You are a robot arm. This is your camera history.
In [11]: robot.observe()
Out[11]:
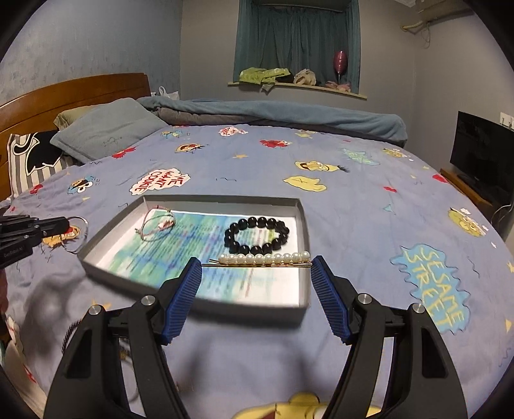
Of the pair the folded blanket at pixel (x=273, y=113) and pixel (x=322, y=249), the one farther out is the folded blanket at pixel (x=273, y=113).
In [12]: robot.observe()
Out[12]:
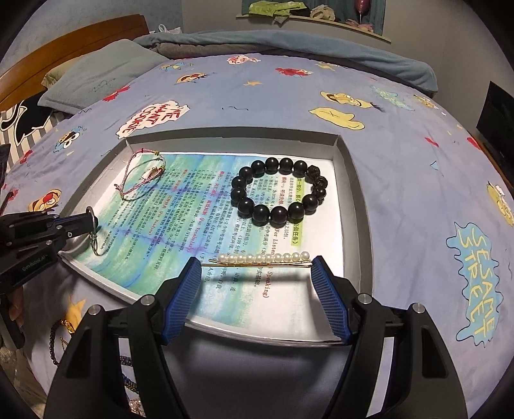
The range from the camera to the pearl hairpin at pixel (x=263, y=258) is 12 centimeters.
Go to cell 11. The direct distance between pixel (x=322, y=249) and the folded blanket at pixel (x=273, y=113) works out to 104 centimeters.
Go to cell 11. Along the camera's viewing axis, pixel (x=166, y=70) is 168 centimeters out.
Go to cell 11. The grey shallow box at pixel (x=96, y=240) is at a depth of 23 centimeters.
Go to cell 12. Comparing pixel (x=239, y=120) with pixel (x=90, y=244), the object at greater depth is pixel (x=239, y=120).
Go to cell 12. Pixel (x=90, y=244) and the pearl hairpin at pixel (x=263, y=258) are 18 centimeters apart.
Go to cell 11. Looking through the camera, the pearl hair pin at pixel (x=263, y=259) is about 12 centimeters away.
